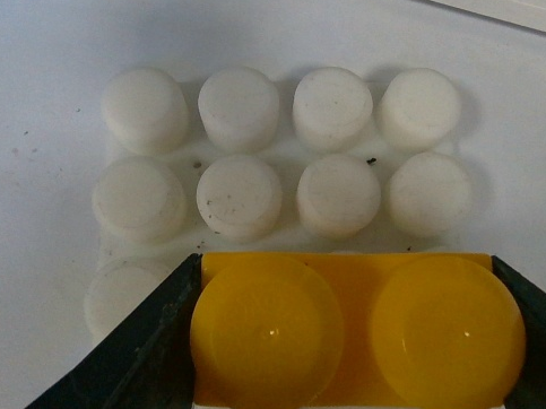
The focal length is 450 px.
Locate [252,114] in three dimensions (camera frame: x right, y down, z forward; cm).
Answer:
(-0.6, -2.8, 14.3)

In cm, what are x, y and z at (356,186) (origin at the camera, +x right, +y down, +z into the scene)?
(2.6, -0.5, 13.8)

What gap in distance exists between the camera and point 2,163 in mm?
161

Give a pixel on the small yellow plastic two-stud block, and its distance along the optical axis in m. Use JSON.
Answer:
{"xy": [356, 297], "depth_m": 0.088}

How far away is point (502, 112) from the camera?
0.175 metres

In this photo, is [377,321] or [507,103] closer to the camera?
[377,321]

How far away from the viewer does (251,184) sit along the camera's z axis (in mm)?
136

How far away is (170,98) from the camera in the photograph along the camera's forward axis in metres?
0.143

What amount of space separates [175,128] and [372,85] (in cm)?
7.7

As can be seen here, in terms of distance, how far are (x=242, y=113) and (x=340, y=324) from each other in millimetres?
85

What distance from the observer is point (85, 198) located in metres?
0.158

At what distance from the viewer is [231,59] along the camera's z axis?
0.175 metres

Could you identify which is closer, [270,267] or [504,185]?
[270,267]

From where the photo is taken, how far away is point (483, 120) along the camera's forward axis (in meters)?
0.173

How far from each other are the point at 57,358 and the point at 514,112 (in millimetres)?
188

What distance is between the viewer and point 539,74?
180 millimetres

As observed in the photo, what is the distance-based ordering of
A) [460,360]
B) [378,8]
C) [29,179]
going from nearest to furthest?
[460,360], [29,179], [378,8]

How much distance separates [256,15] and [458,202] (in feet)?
0.358
